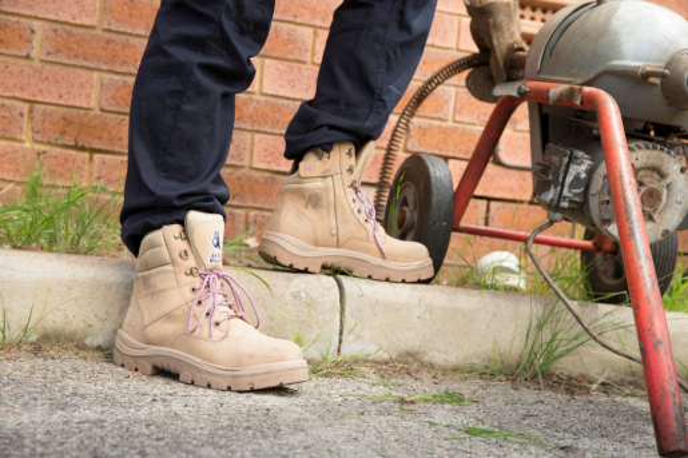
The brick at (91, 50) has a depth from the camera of 1.84 m.
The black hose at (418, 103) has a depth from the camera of 1.73 m.
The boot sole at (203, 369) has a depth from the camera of 1.20 m.
